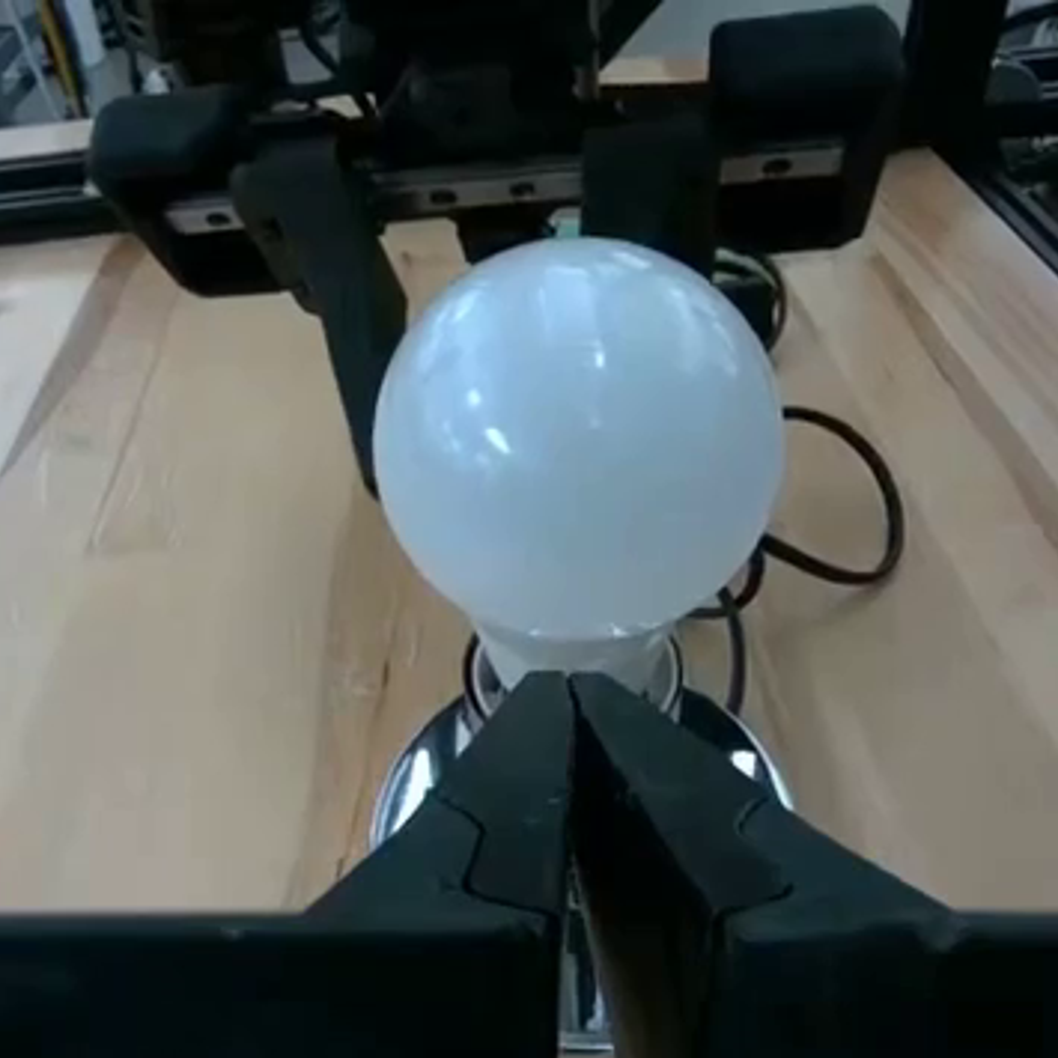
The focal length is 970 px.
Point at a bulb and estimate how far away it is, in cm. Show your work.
Location: (579, 412)
Endpoints: (447, 597), (712, 287)
Span in the image = sqrt((712 - 447)^2 + (597 - 287)^2) = 408 px
True span ≈ 5.6 cm
Depth = focal length * true span / span in the image = 970 * 5.6 / 408 = 13.3 cm
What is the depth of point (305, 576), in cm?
31.0
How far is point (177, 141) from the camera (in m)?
0.22
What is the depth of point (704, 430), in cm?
12.6
